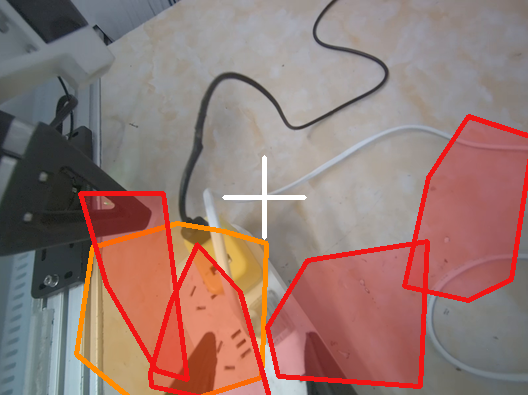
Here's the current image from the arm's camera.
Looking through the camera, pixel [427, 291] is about 145 mm away.
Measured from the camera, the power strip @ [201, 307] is 165 mm away.
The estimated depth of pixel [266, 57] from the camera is 254 mm.
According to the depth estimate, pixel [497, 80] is 177 mm from the camera.
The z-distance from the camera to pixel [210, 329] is 155 mm.
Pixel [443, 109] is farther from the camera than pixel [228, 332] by 33 mm.
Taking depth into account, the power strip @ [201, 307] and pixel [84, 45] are 177 mm apart.
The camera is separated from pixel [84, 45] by 134 mm.
